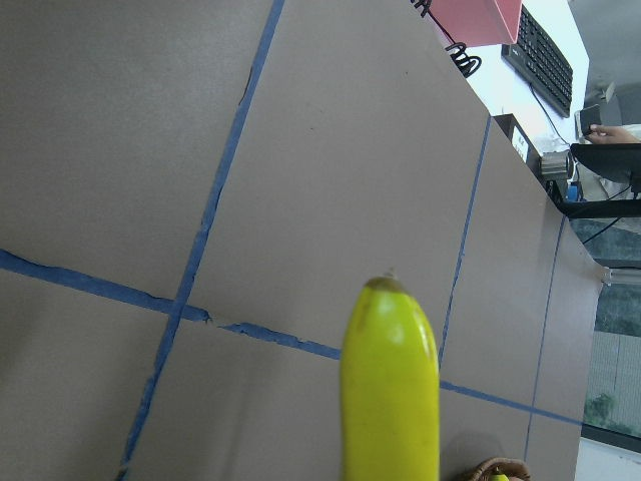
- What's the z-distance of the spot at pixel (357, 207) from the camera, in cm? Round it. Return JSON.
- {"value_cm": 47}
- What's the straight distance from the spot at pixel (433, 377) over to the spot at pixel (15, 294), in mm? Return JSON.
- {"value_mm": 232}
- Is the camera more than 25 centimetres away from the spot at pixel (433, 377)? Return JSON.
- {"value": false}
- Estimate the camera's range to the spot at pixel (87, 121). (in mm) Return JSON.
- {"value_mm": 280}
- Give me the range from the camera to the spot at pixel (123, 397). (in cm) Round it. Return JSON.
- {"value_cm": 30}
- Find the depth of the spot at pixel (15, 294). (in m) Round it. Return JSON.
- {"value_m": 0.26}
